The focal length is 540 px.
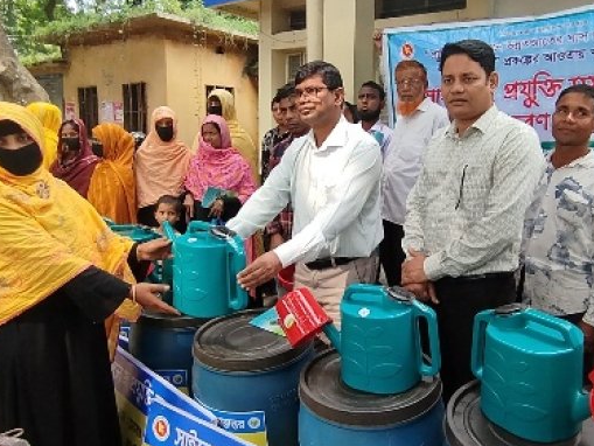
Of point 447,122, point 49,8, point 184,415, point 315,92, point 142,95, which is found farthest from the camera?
point 49,8

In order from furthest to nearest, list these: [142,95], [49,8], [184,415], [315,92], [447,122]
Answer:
1. [49,8]
2. [142,95]
3. [447,122]
4. [315,92]
5. [184,415]

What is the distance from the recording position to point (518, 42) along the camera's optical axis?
3836 mm

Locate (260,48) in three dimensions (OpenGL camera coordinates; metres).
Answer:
(-0.50, 2.41, -7.61)

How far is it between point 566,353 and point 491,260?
640mm

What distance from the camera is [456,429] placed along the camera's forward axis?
1212 millimetres

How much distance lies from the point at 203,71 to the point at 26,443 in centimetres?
878

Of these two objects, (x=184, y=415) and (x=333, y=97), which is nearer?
(x=184, y=415)

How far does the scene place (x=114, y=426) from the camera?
194 centimetres

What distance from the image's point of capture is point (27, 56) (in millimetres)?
11620

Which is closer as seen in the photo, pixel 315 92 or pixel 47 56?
pixel 315 92

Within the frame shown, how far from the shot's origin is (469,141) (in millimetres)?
1742

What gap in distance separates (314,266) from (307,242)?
1.01 feet

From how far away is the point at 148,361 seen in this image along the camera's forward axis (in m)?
2.08

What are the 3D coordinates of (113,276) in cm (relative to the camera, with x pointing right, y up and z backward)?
(-60, -17, -177)

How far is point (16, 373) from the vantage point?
1.73 m

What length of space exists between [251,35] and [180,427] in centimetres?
895

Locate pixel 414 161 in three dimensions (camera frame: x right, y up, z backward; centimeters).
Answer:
(72, 37, -334)

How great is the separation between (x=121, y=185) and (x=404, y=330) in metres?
3.20

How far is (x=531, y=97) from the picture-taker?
3833mm

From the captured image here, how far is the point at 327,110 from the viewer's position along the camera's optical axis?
2022mm

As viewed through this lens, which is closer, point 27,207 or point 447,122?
point 27,207

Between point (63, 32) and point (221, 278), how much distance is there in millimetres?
9691
